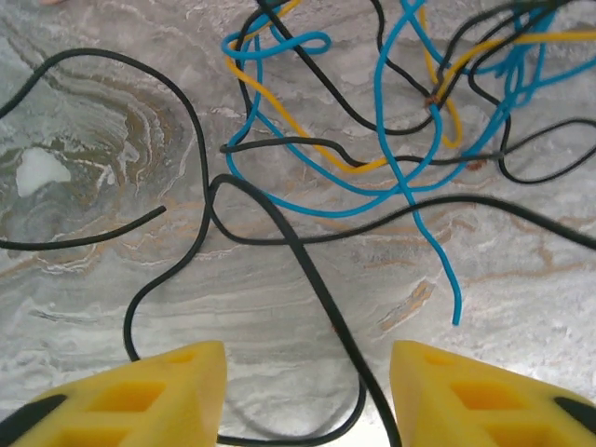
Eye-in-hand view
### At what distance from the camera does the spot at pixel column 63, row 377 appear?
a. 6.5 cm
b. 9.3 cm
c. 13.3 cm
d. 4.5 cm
c

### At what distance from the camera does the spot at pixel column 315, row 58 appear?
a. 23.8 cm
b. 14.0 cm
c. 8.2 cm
b

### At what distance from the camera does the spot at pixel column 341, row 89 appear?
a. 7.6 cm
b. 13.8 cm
b

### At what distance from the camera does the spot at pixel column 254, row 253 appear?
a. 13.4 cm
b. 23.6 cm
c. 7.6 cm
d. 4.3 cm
a

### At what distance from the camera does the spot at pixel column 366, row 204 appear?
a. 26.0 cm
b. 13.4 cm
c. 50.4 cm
b

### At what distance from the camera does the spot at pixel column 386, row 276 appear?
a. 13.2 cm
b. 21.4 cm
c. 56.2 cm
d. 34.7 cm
a

